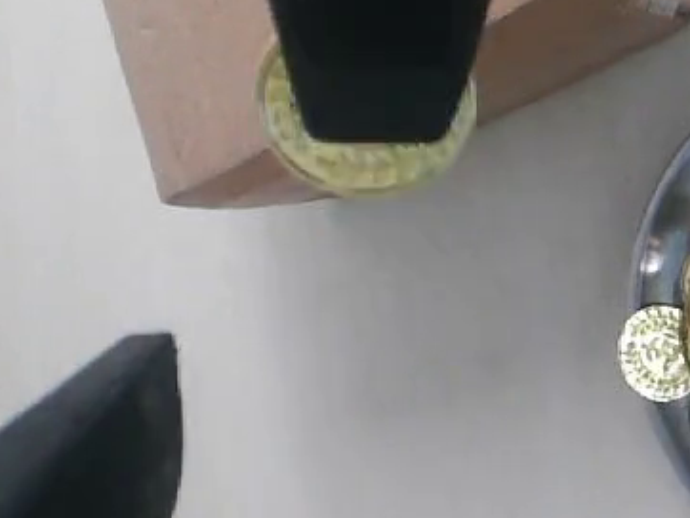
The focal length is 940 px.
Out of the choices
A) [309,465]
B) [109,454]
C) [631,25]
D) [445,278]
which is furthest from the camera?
[309,465]

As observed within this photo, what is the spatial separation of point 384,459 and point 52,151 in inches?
11.24

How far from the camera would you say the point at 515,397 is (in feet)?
1.304

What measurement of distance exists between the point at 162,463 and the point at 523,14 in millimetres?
195

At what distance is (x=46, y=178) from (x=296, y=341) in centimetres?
21.3

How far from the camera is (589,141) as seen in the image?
14.39 inches

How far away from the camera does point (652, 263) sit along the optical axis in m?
0.342

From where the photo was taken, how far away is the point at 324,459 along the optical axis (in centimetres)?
46.7

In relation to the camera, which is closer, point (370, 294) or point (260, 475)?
point (370, 294)

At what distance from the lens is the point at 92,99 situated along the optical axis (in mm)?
557

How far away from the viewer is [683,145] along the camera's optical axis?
1.075 feet

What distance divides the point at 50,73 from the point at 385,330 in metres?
0.281

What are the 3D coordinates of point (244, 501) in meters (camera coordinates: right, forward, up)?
(-0.049, 0.502, -0.121)

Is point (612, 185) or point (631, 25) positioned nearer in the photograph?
point (631, 25)

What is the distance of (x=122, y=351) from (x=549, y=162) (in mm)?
290

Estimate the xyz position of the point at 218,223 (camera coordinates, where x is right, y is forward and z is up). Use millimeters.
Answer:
(-66, 500, 19)

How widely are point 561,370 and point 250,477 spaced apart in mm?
188

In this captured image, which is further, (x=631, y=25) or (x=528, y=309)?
(x=528, y=309)

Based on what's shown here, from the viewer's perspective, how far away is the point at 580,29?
296mm

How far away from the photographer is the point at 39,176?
593mm

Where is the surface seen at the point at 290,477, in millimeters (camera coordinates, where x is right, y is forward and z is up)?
(-25, 481, -106)

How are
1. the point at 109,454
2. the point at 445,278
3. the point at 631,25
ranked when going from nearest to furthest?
the point at 109,454, the point at 631,25, the point at 445,278

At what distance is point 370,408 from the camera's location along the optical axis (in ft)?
1.465
